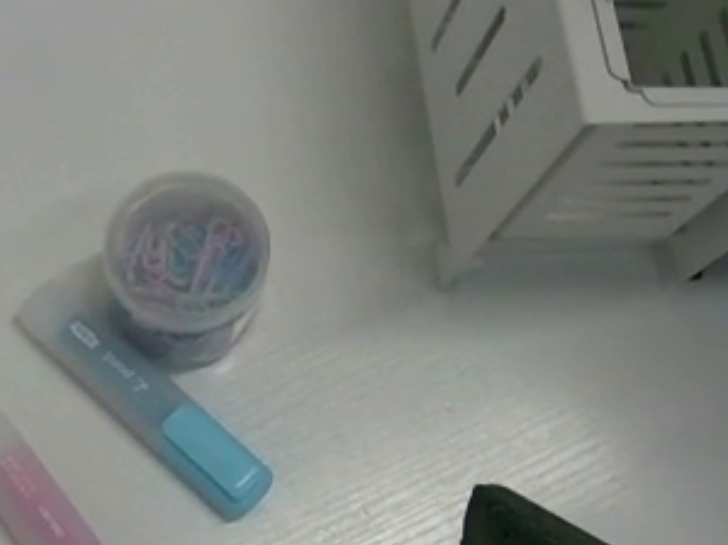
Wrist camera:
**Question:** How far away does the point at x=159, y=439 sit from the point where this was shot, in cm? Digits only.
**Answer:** 34.4

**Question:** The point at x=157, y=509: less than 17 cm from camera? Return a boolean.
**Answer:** False

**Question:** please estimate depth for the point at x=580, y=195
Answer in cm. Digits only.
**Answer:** 36.3

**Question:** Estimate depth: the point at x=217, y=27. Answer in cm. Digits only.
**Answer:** 43.5

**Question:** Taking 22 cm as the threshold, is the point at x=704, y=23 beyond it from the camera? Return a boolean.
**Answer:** True

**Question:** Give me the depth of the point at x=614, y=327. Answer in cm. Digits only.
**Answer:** 41.9

